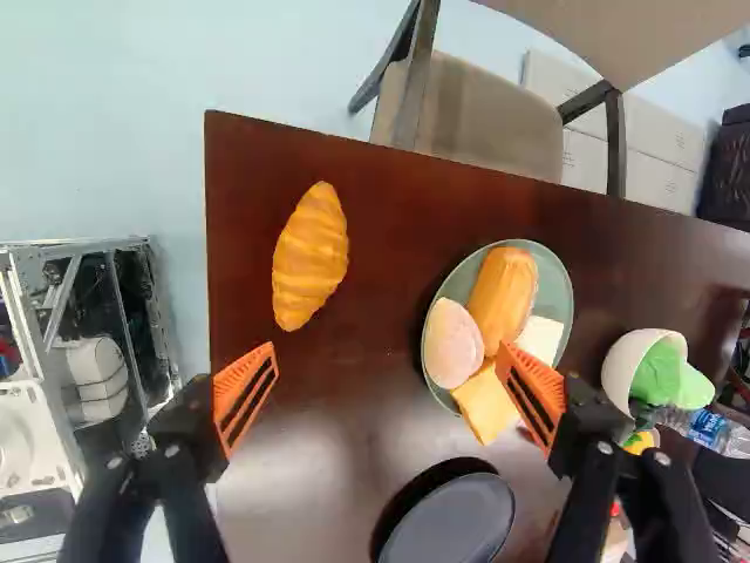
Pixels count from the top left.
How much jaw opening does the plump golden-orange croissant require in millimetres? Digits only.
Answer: 66
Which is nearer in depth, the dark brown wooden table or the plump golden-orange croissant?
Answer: plump golden-orange croissant
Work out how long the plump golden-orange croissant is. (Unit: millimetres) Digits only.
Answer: 125
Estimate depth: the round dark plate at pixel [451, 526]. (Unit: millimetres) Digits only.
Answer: 454
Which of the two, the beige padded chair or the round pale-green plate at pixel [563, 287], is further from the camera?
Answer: beige padded chair
